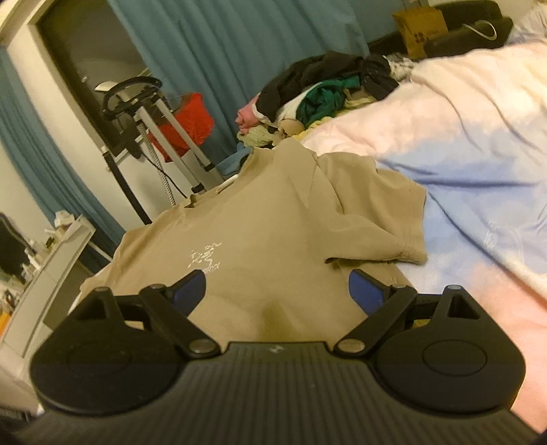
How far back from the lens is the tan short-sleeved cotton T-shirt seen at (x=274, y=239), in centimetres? Roughly 27.6 centimetres.
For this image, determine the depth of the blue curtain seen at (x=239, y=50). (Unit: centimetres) Roughly 112.5 centimetres.
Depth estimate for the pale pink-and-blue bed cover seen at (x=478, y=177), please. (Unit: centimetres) That's 19.2 centimetres.
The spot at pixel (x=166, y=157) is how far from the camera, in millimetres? 1079 millimetres.
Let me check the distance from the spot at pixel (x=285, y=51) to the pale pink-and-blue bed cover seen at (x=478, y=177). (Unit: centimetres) It comes to 127.0 centimetres.
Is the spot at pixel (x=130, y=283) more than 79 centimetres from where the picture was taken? No
